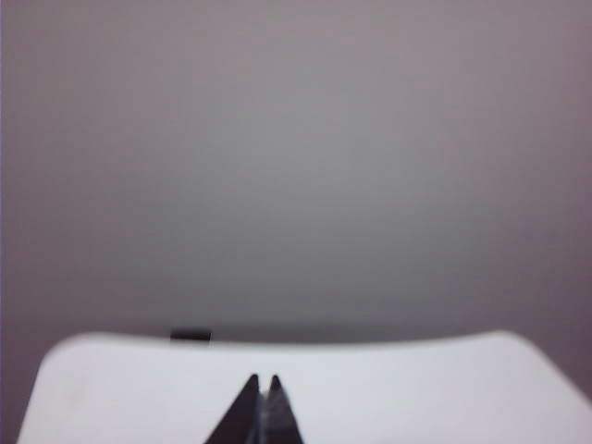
The depth of point column 355, row 399 is 52.6 cm.
The 3D distance between point column 215, row 19 and point column 20, row 253 comes to 55.1 cm.
Depth-wise, of point column 498, row 264 and point column 20, row 253, the nearer is point column 20, row 253.
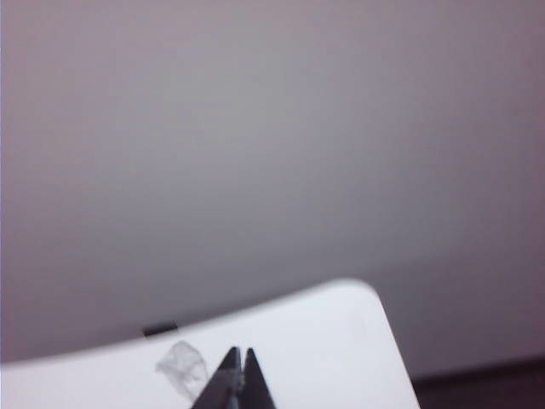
The depth of point column 152, row 184 is 80.2 cm.
The 3D distance between point column 461, row 344 and point column 66, row 210 comes to 102.3 cm.
Depth-wise, of point column 66, row 210 and point column 507, row 37, the nearer is point column 507, row 37.
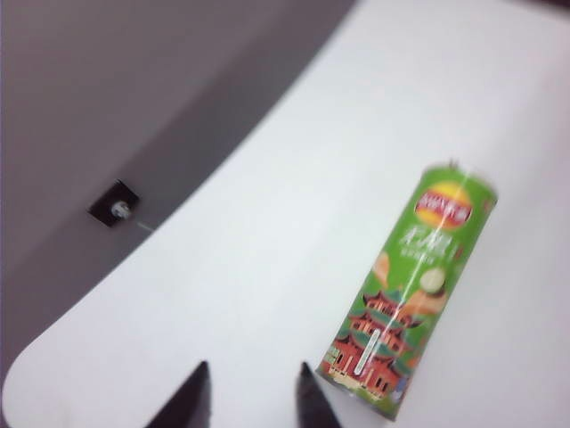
The depth of point column 294, row 394 is 35.6 cm.
The 3D distance between point column 516, row 389 and point column 106, row 40 comes to 71.5 cm.
Depth-wise, of point column 258, row 269 and point column 110, row 243, the nearer is point column 258, row 269.
